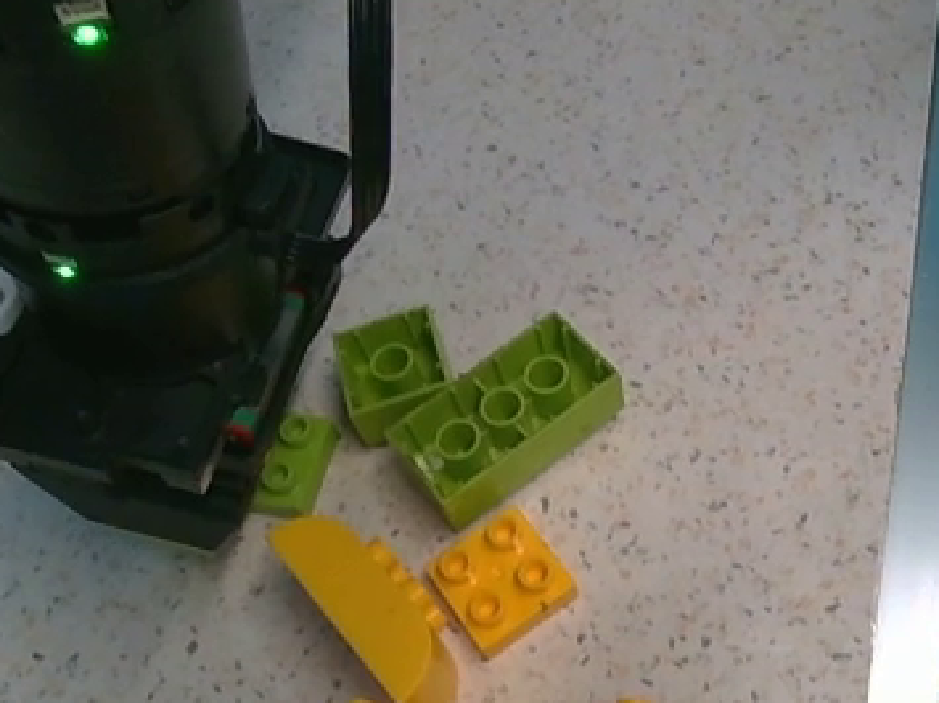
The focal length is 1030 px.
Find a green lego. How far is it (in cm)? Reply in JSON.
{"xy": [546, 392], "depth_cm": 29.8}
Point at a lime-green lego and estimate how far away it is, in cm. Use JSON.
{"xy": [392, 366], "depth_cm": 31.8}
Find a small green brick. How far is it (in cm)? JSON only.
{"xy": [297, 461], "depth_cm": 31.4}
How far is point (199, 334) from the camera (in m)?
0.22
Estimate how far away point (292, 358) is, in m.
0.25
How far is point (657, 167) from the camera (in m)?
0.36
